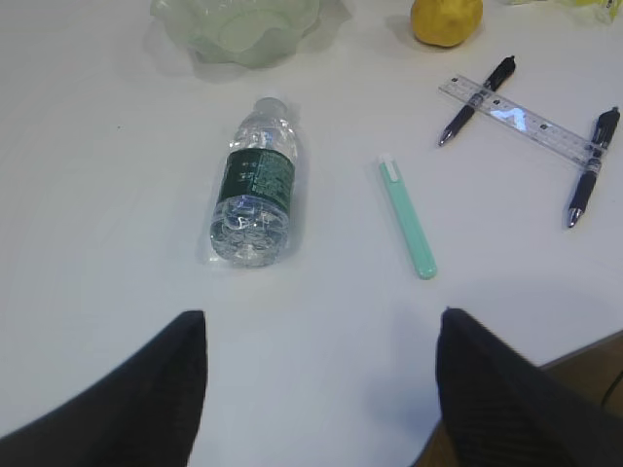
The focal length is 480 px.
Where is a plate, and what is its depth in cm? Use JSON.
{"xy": [236, 23], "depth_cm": 60.6}
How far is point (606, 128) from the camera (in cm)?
42.6
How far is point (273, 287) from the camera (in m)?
0.381
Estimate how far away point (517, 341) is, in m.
0.334
